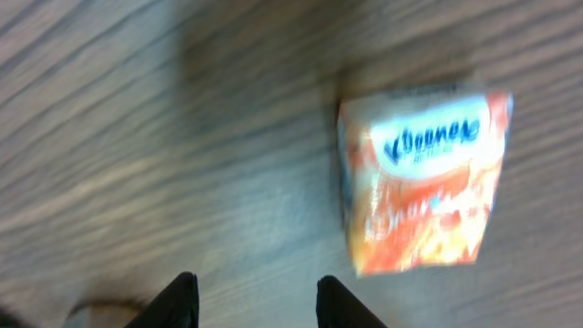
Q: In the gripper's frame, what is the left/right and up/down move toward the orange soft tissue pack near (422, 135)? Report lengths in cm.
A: Move the gripper 5.4 cm right and 3.6 cm up.
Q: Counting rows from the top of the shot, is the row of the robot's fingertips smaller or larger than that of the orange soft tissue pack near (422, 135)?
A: The row number is larger for the robot's fingertips.
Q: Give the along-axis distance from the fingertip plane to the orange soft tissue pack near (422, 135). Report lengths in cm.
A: Something like 3.3 cm.
